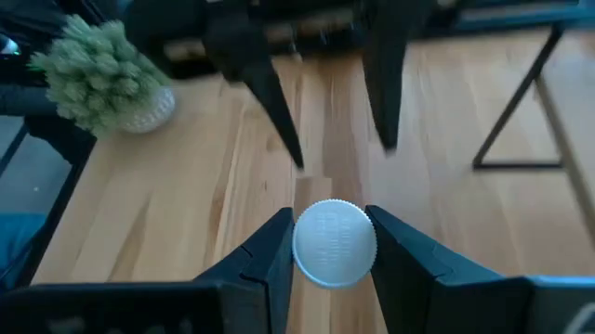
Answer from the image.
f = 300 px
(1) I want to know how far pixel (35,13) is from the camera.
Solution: approximately 0.848 metres
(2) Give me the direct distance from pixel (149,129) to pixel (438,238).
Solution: approximately 0.401 metres
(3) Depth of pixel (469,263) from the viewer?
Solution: approximately 0.064 metres
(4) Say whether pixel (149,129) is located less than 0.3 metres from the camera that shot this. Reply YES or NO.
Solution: NO
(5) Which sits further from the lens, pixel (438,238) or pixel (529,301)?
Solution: pixel (438,238)
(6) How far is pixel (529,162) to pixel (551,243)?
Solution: approximately 0.090 metres
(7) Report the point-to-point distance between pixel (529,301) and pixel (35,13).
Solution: approximately 1.219 metres
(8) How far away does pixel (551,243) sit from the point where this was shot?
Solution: approximately 0.289 metres
